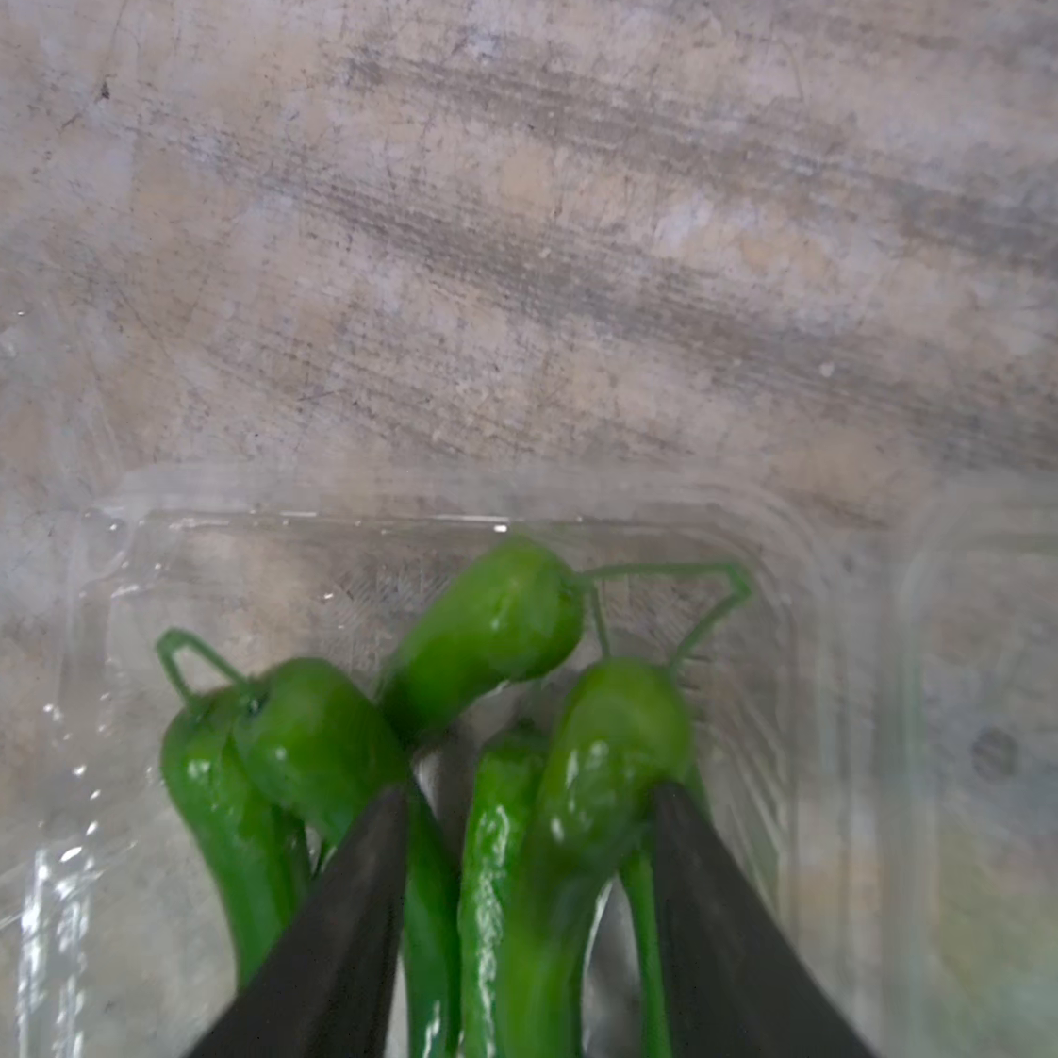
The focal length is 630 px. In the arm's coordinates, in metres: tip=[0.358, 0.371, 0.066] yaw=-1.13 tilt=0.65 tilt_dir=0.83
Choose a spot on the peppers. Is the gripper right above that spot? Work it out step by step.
Peppers: at (573, 790)
Where the gripper would land: (533, 828)
Gap right in the picture ≈ 0.007 m
Gap up in the picture ≈ 0.006 m
Picture right, in the arm's axes = (cos(yaw), sin(yaw)) = (cos(-1.13), sin(-1.13)) = (0.427, -0.904)
Picture up, in the arm's axes = (-sin(yaw), cos(yaw)) = (0.904, 0.427)
Move = gap right × picture right + gap up × picture up = 0.007 × (0.427, -0.904) + 0.006 × (0.904, 0.427) = (0.008, -0.004) m
Goal = tip + move = (0.358, 0.371) + (0.008, -0.004) = (0.366, 0.367) m
Length of the move = √(0.008² + (-0.004)²) = 0.009 m
Lined up (within 0.02 m)? 0.009 < 0.02, so yes
